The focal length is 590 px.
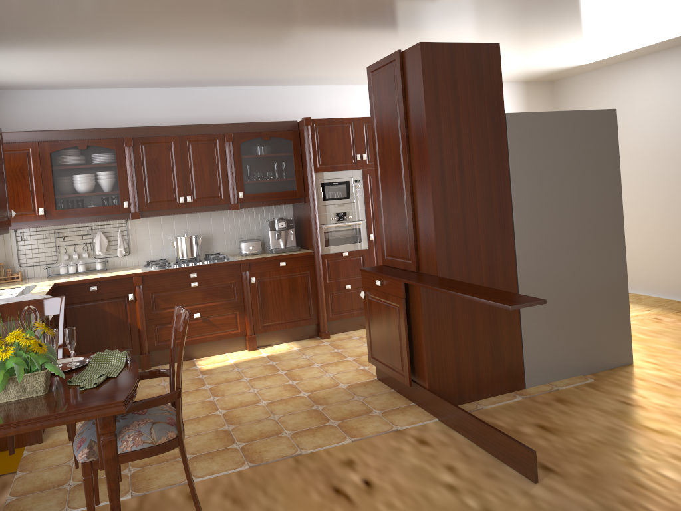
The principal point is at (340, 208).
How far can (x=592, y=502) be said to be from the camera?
2.43m

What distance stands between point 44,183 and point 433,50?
129 inches

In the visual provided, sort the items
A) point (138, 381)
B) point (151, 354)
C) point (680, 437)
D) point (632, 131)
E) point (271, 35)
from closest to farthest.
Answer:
point (138, 381) < point (680, 437) < point (271, 35) < point (151, 354) < point (632, 131)

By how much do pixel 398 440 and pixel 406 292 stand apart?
0.88m

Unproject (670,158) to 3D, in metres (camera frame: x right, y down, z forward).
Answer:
(3.23, -0.49, 5.76)

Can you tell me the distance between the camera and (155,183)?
199 inches

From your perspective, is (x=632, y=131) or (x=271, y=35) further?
(x=632, y=131)

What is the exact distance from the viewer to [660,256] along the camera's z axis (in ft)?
19.6

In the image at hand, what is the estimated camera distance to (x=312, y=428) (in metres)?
3.39

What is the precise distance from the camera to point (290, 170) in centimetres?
548

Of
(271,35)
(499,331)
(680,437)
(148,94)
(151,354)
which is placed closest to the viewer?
(680,437)

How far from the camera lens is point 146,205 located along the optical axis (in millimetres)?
5023

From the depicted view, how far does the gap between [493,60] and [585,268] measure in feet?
4.93

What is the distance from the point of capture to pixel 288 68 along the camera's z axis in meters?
5.13

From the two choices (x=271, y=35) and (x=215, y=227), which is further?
(x=215, y=227)

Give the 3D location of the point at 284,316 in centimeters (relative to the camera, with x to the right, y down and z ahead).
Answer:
(-50, 98, 534)

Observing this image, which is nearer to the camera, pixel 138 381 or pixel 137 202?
pixel 138 381

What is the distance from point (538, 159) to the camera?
3.77 meters

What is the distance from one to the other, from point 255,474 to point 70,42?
9.33 feet

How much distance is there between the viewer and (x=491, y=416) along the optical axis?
133 inches

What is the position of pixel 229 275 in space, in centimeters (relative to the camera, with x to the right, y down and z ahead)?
(-98, 59, 516)

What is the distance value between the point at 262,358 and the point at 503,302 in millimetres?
2808

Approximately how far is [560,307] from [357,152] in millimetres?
2469
